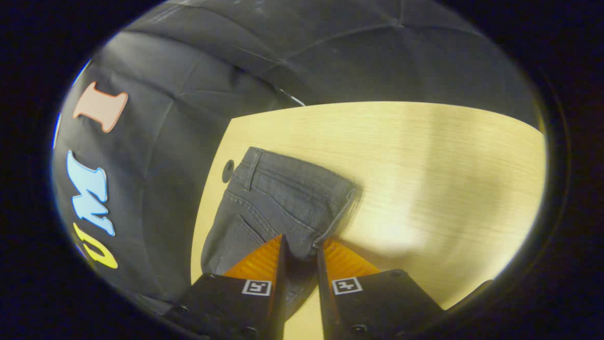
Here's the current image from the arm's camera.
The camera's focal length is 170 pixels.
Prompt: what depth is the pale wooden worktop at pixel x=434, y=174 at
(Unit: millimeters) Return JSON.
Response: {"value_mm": 96}

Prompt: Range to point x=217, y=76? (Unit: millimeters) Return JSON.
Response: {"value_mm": 463}

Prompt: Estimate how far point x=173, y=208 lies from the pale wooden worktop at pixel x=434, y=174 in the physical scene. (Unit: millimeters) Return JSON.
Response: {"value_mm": 717}

